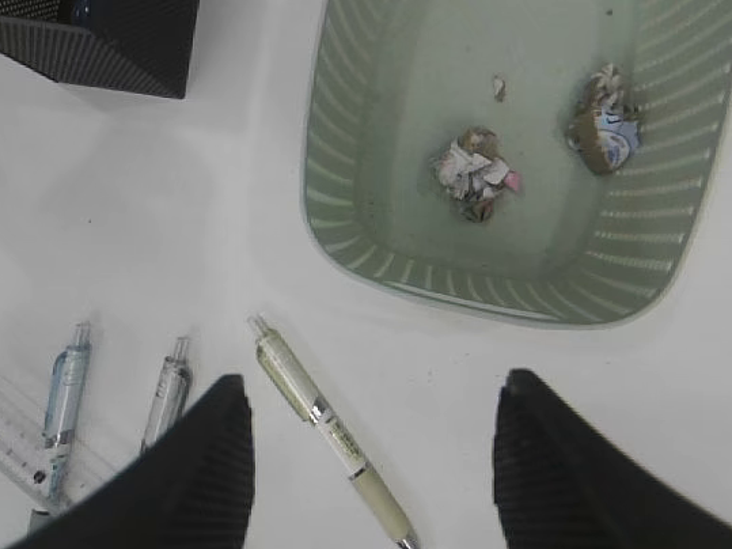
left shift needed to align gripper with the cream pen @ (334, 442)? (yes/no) Yes.
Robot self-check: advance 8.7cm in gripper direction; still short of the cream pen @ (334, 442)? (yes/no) Yes.
